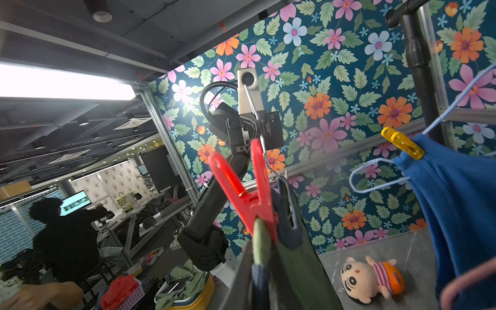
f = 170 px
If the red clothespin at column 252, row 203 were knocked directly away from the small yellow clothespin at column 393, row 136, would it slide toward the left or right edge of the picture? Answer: Left.
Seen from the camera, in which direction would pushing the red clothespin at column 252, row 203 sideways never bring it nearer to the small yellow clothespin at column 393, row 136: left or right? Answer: Left.
